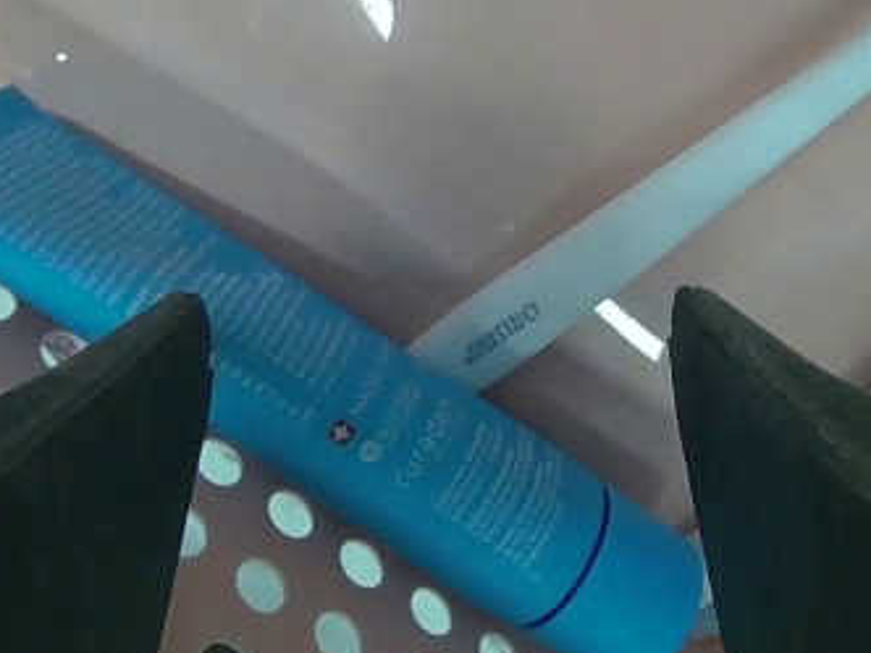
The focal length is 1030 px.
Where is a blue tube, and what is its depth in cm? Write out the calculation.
Pixel: (423, 462)
Edge pixels: (240, 445), (333, 305)
Apparent size = √((333 − 240)² + (445 − 305)²) = 168 px
Actual size ≈ 2.7 cm
Distance = focal length × actual size / apparent size = 1030 × 2.7 / 168 = 16.6 cm
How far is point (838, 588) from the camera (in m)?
0.079
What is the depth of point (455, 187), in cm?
18.3
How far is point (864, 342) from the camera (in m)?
0.185
